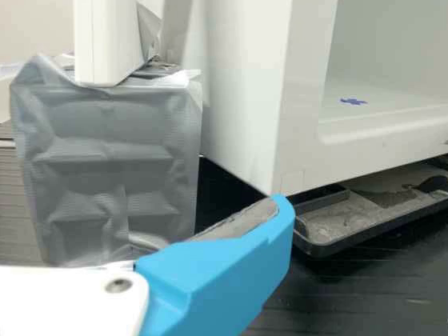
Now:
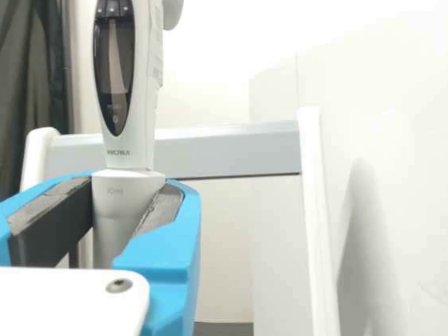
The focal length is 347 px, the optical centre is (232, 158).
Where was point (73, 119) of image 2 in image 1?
out of view
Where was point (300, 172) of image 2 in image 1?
out of view
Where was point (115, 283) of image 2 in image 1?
on the gripper
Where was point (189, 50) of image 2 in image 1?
out of view
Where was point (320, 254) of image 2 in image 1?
out of view
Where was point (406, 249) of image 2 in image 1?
out of view
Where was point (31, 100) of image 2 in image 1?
out of view
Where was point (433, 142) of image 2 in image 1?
out of view
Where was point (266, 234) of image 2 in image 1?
out of view
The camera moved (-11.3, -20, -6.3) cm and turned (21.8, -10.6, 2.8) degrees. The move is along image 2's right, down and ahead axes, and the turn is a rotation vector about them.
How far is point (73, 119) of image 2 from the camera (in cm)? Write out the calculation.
Same point in image 1: out of view, so can't triangulate
Estimated depth ≈ 116.4 cm
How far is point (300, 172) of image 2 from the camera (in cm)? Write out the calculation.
Same point in image 1: out of view, so can't triangulate
Estimated depth ≈ 31.2 cm
